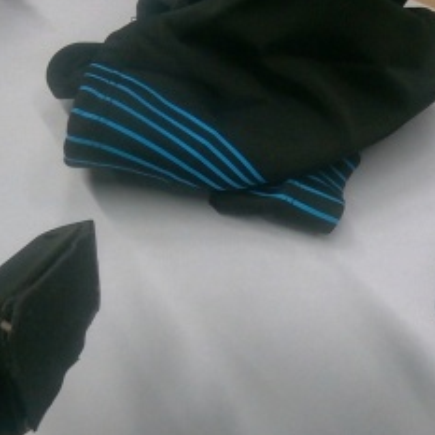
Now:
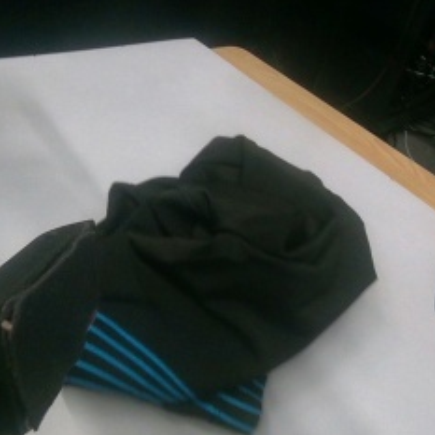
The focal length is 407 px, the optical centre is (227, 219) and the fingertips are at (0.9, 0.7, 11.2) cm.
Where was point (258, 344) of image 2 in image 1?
[341, 116]
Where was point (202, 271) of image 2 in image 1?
[253, 13]
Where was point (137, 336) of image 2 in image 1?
[182, 106]
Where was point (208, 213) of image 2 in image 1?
out of view
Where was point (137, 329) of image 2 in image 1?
[181, 98]
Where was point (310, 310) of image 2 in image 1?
[406, 78]
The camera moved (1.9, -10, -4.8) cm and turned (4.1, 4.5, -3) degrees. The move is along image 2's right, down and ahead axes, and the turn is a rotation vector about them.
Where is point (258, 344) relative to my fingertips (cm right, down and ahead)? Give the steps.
In image 1: (341, 116)
Lens distortion: small
With the camera's turn undone = (341, 116) rotated by (-4.1, -4.5, 3) degrees = (310, 153)
Disparity in y = 153 − 344 = -191 px
Pixels from centre = 153 − 219 = -66 px
Depth = (focal length × move down − pixels from centre × move ahead) ÷ disparity = (407 × (-10) − (-66) × (-4.8)) ÷ (-191) = (-4070 − 316.8) ÷ (-191) = -4386.8 ÷ (-191) = 23.0 cm
Right of the camera = (x − centre x) × depth ÷ focal length = (258 − 227) × 23.0 ÷ 407 = 1.8 cm
Down from the camera = (y − centre y) × depth ÷ focal length = (344 − 219) × 23.0 ÷ 407 = 7.1 cm
From the fingertips = (right, down, depth) − fingertips = (1.8, 7.1, 23.0) − (0.9, 0.7, 11.2) = (0.9, 6.4, 11.8) cm
Would closing now pinch that exact spot? no
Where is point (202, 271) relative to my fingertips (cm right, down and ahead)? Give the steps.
In image 1: (253, 13)
Lens distortion: small
With the camera's turn undone = (253, 13) rotated by (-4.1, -4.5, 3) degrees = (230, 50)
Disparity in y = 50 − 271 = -221 px
Pixels from centre = 50 − 219 = -169 px
Depth = (focal length × move down − pixels from centre × move ahead) ÷ disparity = (407 × (-10) − (-169) × (-4.8)) ÷ (-221) = (-4070 − 811.2) ÷ (-221) = -4881.2 ÷ (-221) = 22.1 cm
Right of the camera = (x − centre x) × depth ÷ focal length = (202 − 227) × 22.1 ÷ 407 = -1.4 cm
Down from the camera = (y − centre y) × depth ÷ focal length = (271 − 219) × 22.1 ÷ 407 = 2.8 cm
From the fingertips = (right, down, depth) − fingertips = (-1.4, 2.8, 22.1) − (0.9, 0.7, 11.2) = (-2.3, 2.1, 10.9) cm
Would closing now pinch that exact spot? no
